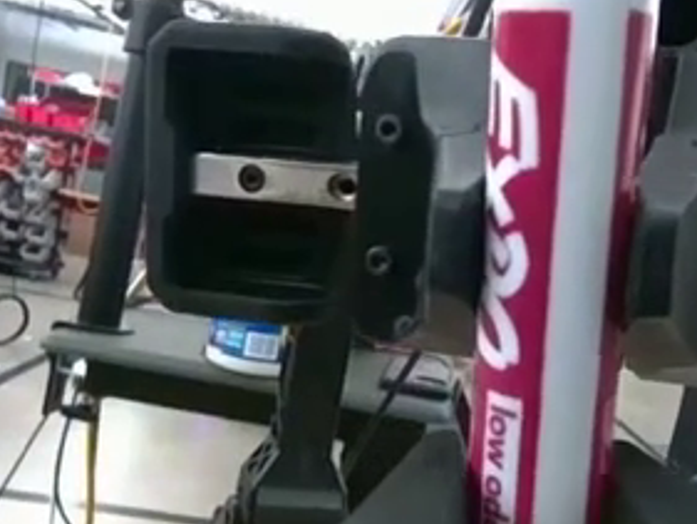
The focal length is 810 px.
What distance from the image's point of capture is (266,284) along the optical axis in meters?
0.184

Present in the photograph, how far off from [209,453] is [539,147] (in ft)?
10.806

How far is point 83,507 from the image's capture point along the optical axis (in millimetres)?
1255

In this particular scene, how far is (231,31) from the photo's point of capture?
17.4cm

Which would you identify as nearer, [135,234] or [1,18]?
[135,234]

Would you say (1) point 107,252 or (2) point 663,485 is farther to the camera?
(1) point 107,252

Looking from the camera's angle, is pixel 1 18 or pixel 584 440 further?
pixel 1 18

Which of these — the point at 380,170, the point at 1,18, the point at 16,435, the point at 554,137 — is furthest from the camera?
the point at 1,18

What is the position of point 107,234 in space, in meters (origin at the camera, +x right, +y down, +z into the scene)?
(-0.269, -0.029, 0.970)

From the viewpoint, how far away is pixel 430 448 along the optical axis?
10.0cm

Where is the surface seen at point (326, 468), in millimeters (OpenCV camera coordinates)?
(-14, 145, 563)

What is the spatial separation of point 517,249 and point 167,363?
861 mm

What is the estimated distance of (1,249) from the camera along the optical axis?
5026mm

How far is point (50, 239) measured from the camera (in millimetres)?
5055

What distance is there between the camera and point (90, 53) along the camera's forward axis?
16.694ft

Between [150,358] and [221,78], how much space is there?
77.1 cm

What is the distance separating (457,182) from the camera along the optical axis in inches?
3.47

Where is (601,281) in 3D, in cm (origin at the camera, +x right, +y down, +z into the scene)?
(2.8, 0.2, 8.5)

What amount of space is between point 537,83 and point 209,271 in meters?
0.119

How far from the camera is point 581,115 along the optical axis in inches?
3.24

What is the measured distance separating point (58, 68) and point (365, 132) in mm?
5324

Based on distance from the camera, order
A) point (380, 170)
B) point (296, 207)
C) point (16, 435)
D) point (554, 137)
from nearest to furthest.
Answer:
point (554, 137) < point (380, 170) < point (296, 207) < point (16, 435)

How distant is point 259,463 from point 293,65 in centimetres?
44.0
